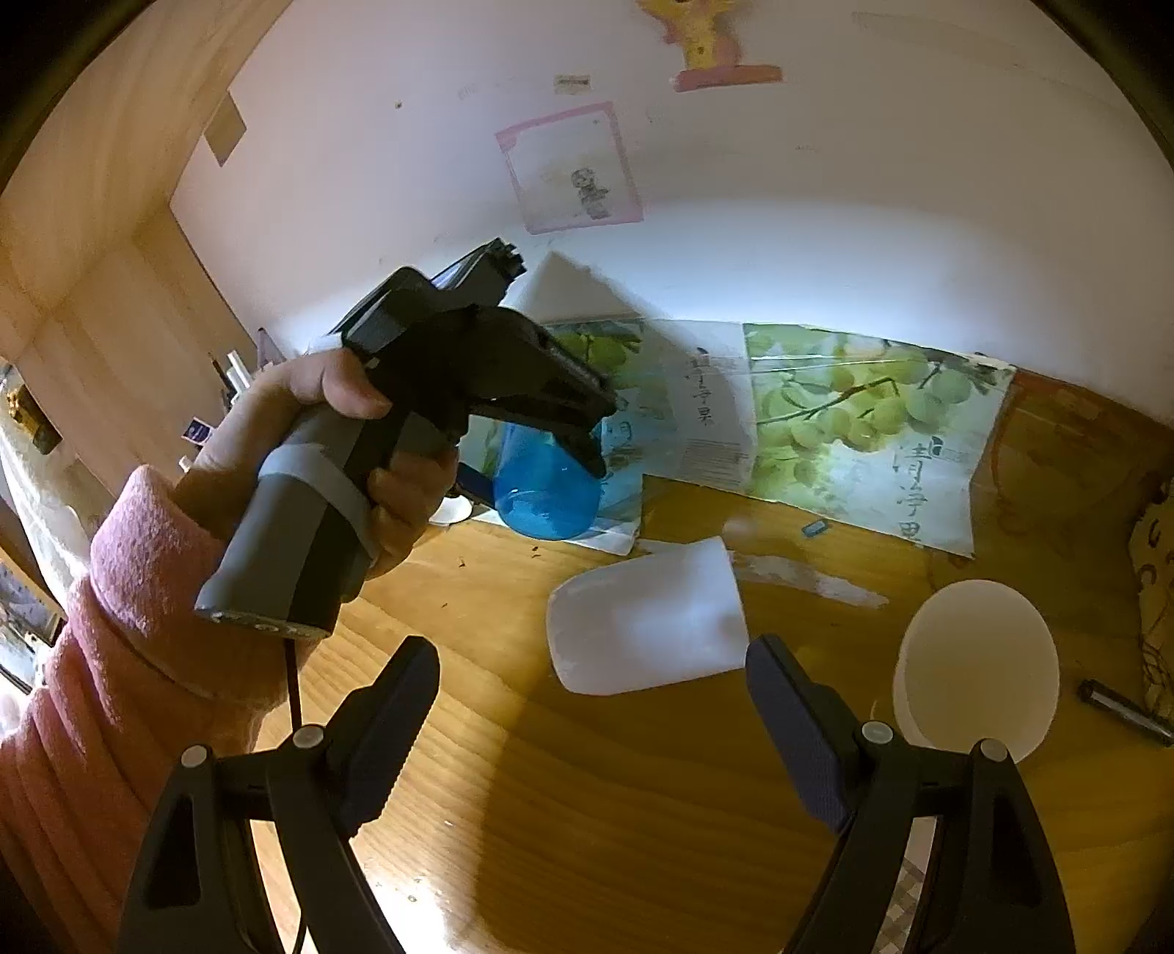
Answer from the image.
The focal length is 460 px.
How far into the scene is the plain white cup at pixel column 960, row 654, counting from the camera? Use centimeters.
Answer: 11.5 cm.
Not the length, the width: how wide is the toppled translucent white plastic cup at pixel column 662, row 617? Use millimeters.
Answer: 61 mm.
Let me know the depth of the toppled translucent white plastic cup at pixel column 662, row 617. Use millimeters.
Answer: 193 mm.
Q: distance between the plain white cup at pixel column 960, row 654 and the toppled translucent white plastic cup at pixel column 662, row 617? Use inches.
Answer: 4.9 in.
